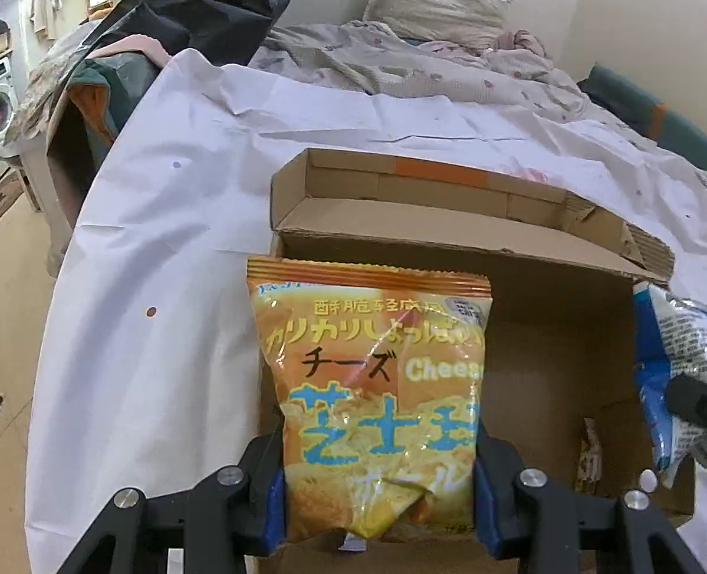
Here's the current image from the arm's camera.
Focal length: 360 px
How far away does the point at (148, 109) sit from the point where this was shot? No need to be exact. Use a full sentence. The point at (148, 109) is at a depth of 35 centimeters.
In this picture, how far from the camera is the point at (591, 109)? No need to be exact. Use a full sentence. The point at (591, 109) has a depth from the camera of 85 centimeters.
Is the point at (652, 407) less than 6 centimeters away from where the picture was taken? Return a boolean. False
